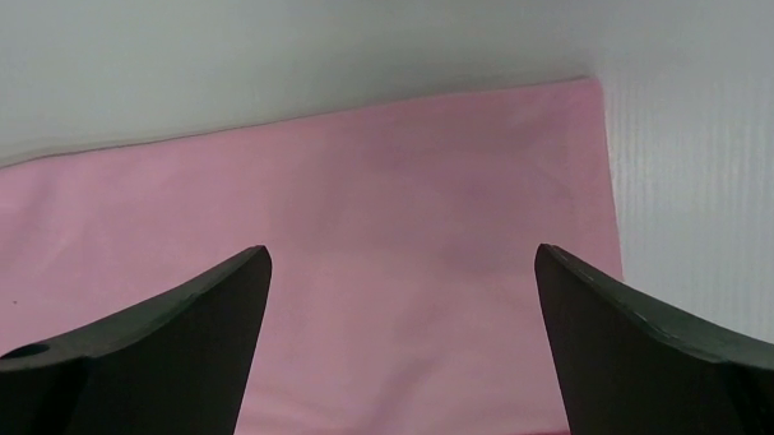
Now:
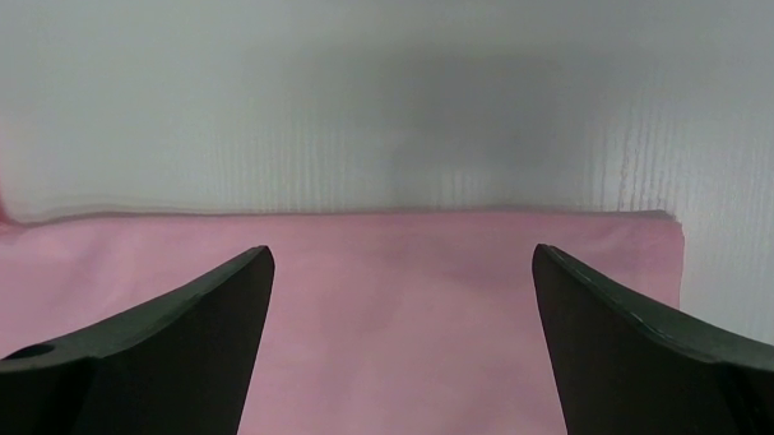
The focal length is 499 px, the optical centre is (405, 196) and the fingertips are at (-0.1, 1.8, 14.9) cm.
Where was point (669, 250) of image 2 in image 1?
[590, 104]
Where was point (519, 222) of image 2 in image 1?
[457, 102]
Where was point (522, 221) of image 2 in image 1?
[459, 100]
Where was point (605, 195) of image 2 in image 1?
[530, 65]
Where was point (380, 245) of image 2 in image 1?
[327, 145]
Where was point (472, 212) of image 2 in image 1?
[413, 98]
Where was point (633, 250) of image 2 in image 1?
[558, 111]
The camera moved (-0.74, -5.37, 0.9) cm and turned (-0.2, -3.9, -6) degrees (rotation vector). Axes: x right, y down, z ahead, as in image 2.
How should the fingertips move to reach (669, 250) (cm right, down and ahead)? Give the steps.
Match in image 1: (590, 104)
Lens distortion: small
Corrected for the turn = (590, 104) rotated by (0.2, 3.9, 6) degrees = (639, 122)
Shift in y = 122 - 250 = -128 px
Pixels from centre = 122 - 196 = -74 px
Depth = (focal length * move down - pixels from centre * move ahead) / shift = (499 * (-5.37) - (-74) * 0.9) / (-128) = (-2679.63 - (-66.6)) / (-128) = -2613.03 / (-128) = 20.4 cm
Right of the camera = (x - centre x) * depth / focal length = (669 - 405) * 20.4 / 499 = 10.8 cm
Down from the camera = (y - centre y) * depth / focal length = (250 - 196) * 20.4 / 499 = 2.2 cm
Offset = (right, down, depth) - fingertips = (10.8, 2.2, 20.4) - (-0.1, 1.8, 14.9) = (10.9, 0.4, 5.5) cm
If I closed now, would that point be between the fingertips? no
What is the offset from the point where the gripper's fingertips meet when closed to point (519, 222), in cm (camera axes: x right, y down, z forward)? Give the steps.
Match in image 1: (457, 102)
Lens distortion: small
Corrected for the turn = (457, 102) rotated by (0.2, 3.9, 6) degrees = (501, 107)
Shift in y = 107 - 222 = -115 px
Pixels from centre = 107 - 196 = -89 px
Depth = (focal length * move down - pixels from centre * move ahead) / shift = (499 * (-5.37) - (-89) * 0.9) / (-115) = (-2679.63 - (-80.1)) / (-115) = -2599.53 / (-115) = 22.6 cm
Right of the camera = (x - centre x) * depth / focal length = (519 - 405) * 22.6 / 499 = 5.2 cm
Down from the camera = (y - centre y) * depth / focal length = (222 - 196) * 22.6 / 499 = 1.2 cm
Offset = (right, down, depth) - fingertips = (5.2, 1.2, 22.6) - (-0.1, 1.8, 14.9) = (5.3, -0.6, 7.7) cm
If I closed now, would that point be between the fingertips? no
